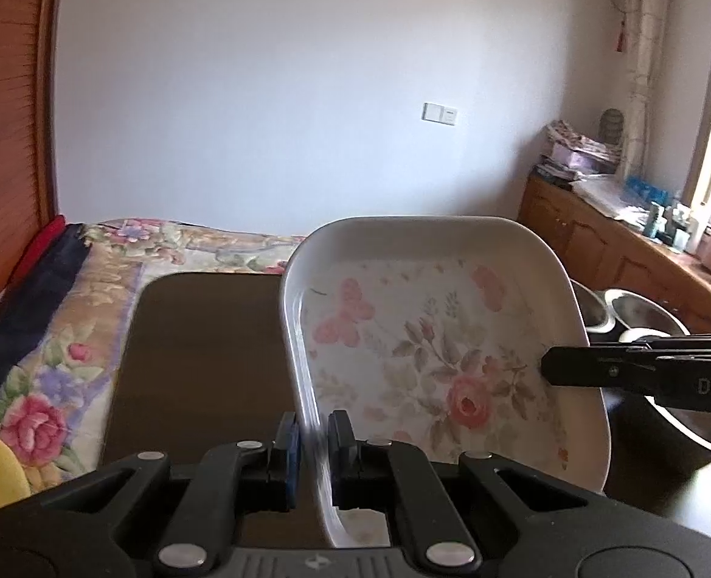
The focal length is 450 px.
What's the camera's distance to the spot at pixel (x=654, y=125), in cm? 169.9
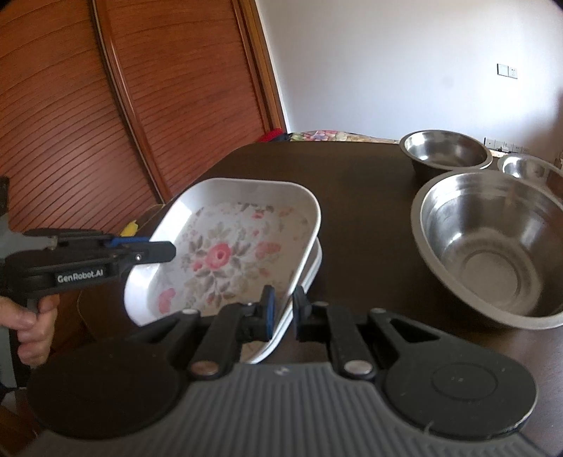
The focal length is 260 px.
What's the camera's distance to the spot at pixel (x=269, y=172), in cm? 39.7
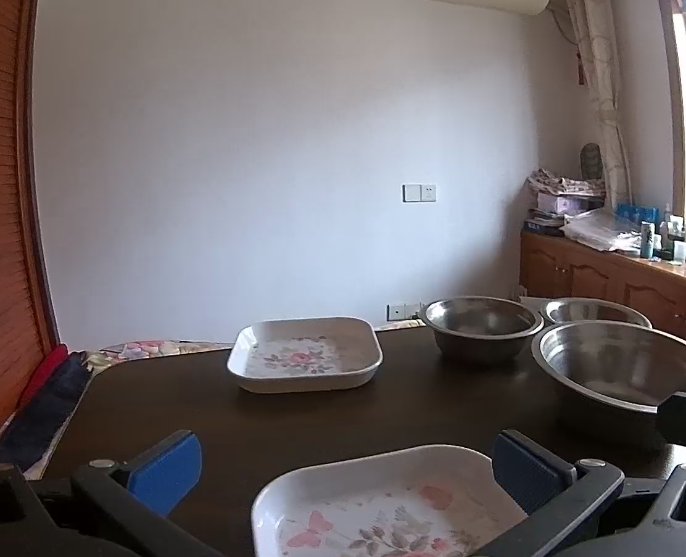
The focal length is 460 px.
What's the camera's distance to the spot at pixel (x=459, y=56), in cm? 200.3
